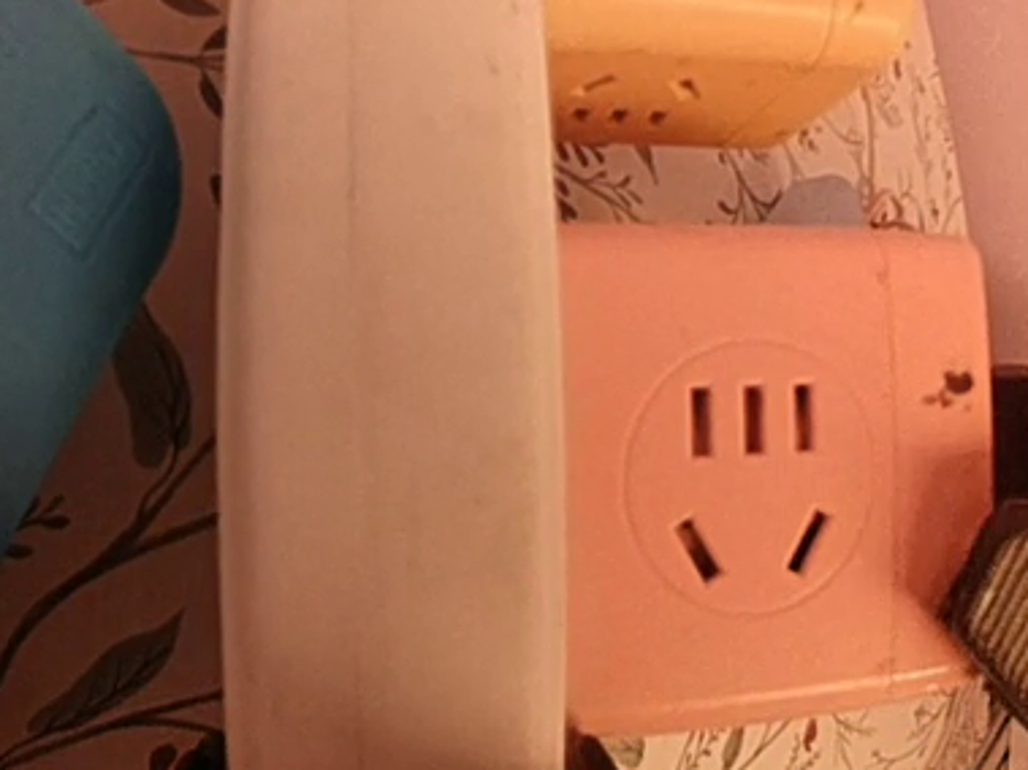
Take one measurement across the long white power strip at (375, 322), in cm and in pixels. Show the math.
Real size ≈ 2.8 cm
Edge pixels: (221, 322), (554, 322)
Size in the image = 554 - 221 = 333 px
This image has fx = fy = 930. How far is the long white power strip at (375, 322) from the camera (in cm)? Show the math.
Depth = focal length * real size / size in the image = 930 * 2.8 / 333 = 7.8 cm
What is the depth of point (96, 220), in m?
0.087
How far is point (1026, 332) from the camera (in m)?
0.488
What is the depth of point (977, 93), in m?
0.506
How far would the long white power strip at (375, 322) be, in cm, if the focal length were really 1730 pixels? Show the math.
Depth = focal length * real size / size in the image = 1730 * 2.8 / 333 = 14.5 cm
